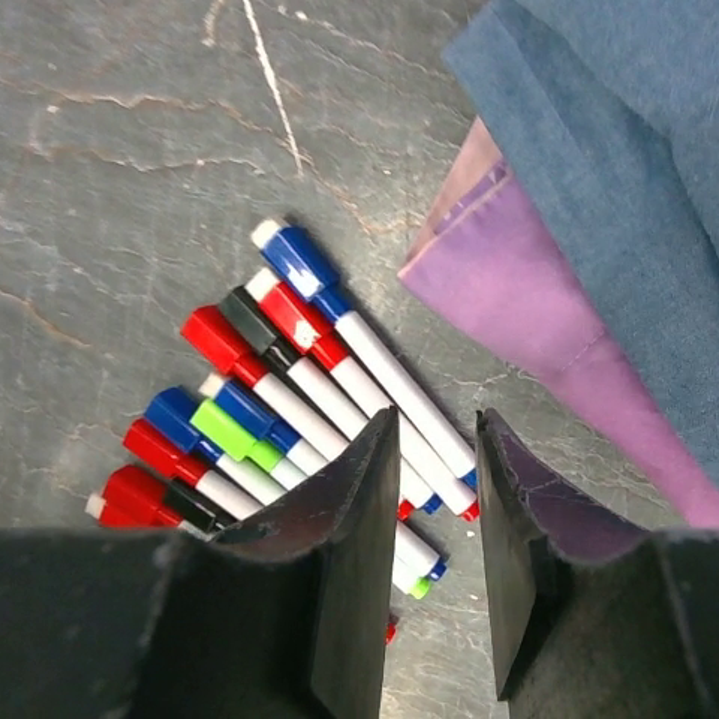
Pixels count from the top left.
1. What's your best estimate of how long the red pen cap at pixel [211, 336] is? Reply in plain English.
I'd guess 3 cm.
2. How wide does the blue pen cap at pixel [171, 411] measure? Reply in plain English.
About 2 cm across.
3. What distance separates the blue cloth at pixel [715, 156] from the camera? Reply in plain English.
Maybe 13 cm.
4. what is distance of the red pen cap at pixel [211, 336] to the camera
Reply in plain English.
Around 21 cm.
5. So how far is the red pen cap at pixel [211, 336] from the blue cloth at pixel [715, 156]? Reply in plain English.
About 17 cm, straight-line.
6. Determine whether the purple cloth at pixel [489, 268] or the blue pen cap at pixel [171, 411] is closer to the camera. Reply in plain English.
The purple cloth sits closer.
7. narrower than 2.7 cm, the red pen cap at pixel [211, 336]? (Y/N)
Y
